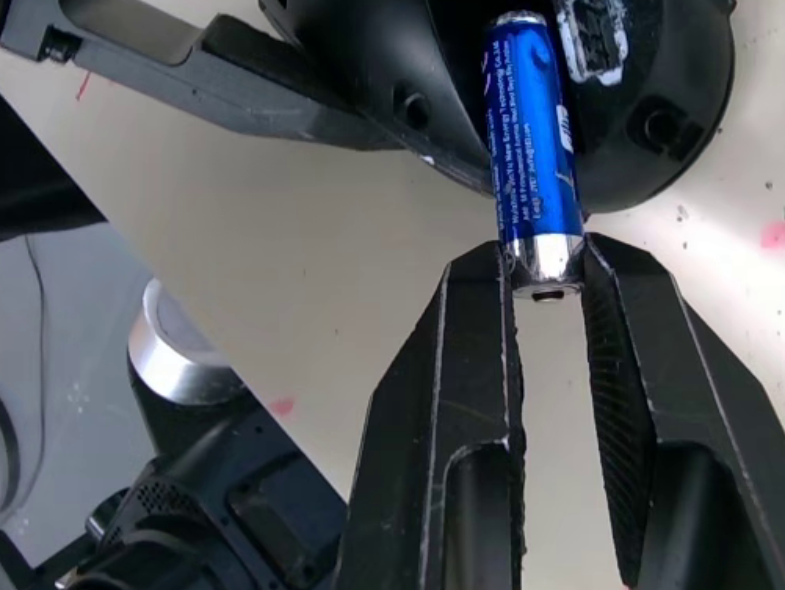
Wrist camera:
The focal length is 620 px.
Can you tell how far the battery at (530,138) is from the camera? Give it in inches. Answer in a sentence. The battery at (530,138) appears at a camera distance of 3.9 inches.
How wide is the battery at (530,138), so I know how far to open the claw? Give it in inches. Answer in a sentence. The width across the battery at (530,138) works out to 0.5 inches.
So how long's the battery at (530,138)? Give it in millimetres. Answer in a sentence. In real life, the battery at (530,138) is about 47 millimetres long.
